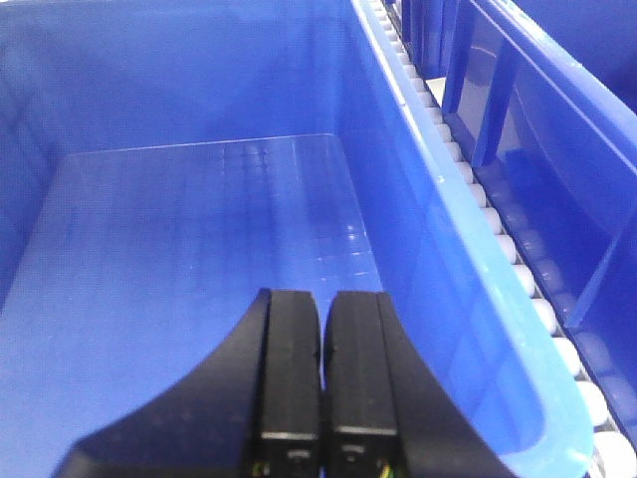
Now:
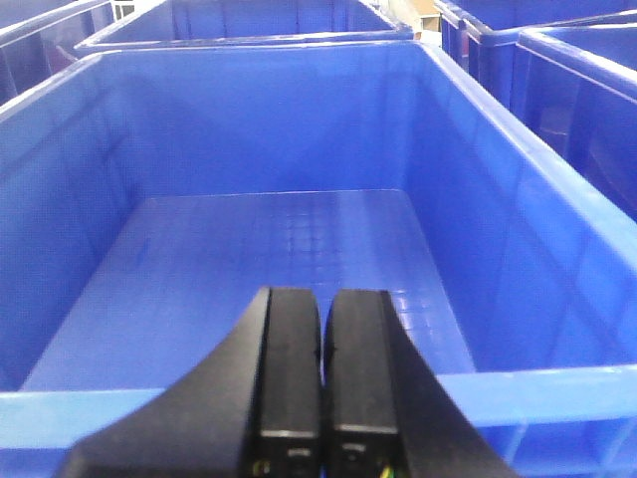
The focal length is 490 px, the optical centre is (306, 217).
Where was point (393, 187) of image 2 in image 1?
[326, 132]
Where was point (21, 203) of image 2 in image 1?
out of view
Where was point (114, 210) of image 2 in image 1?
[34, 179]
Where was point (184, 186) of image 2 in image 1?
[107, 141]
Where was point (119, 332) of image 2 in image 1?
[60, 319]
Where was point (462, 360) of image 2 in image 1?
hidden
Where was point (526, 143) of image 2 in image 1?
[437, 163]
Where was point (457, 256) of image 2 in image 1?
[381, 228]
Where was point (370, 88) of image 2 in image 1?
[296, 33]
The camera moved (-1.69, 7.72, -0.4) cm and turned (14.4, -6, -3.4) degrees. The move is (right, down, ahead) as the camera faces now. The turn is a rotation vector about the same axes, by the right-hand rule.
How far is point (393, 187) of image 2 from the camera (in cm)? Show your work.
In image 1: (326, 132)
Lens distortion: small
With the camera's turn undone = (326, 132) rotated by (-14.4, 6, 3.4) degrees = (379, 259)
Shift in y = 259 − 187 = 72 px
Pixels from centre = 259 − 217 = 42 px
Depth = (focal length × move down − pixels from centre × move ahead) ÷ shift = (490 × 7.72 − 42 × (-0.4)) ÷ 72 = (3782.8 − (-16.8)) ÷ 72 = 3799.6 ÷ 72 = 52.8 cm
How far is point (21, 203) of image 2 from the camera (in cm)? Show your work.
In image 1: out of view, so can't triangulate
Depth by eye ≈ 34.1 cm
